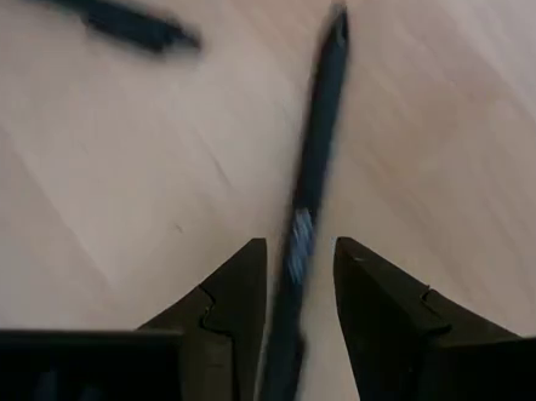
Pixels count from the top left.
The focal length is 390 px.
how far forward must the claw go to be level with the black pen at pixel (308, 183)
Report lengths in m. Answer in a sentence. Along the gripper's pointing direction, the black pen at pixel (308, 183) lies ahead of the fingertips by 0.013 m.
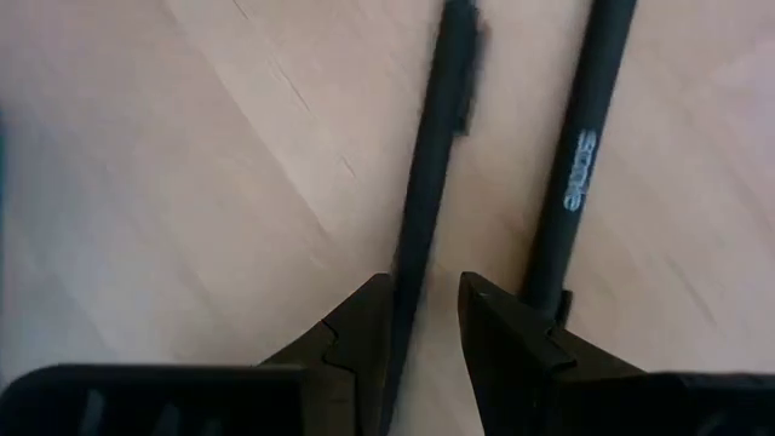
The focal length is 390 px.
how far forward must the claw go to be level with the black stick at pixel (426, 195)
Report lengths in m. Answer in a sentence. Along the gripper's pointing direction, the black stick at pixel (426, 195) lies ahead of the fingertips by 0.007 m.
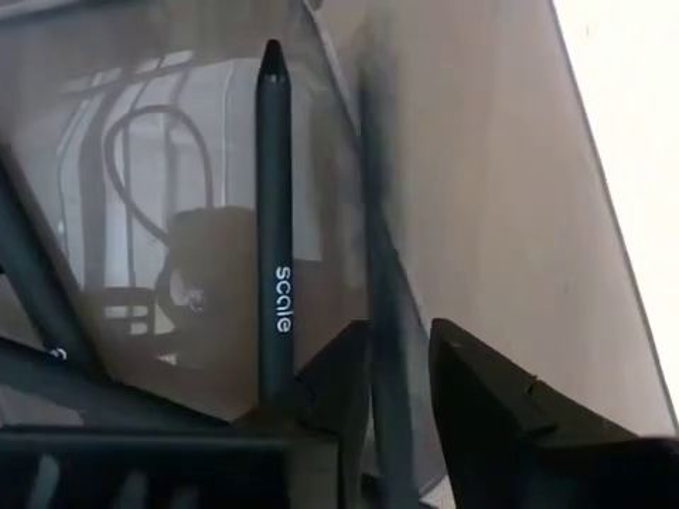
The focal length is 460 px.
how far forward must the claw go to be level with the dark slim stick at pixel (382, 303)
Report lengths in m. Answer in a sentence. Along the gripper's pointing direction, the dark slim stick at pixel (382, 303) lies ahead of the fingertips by 0.038 m.
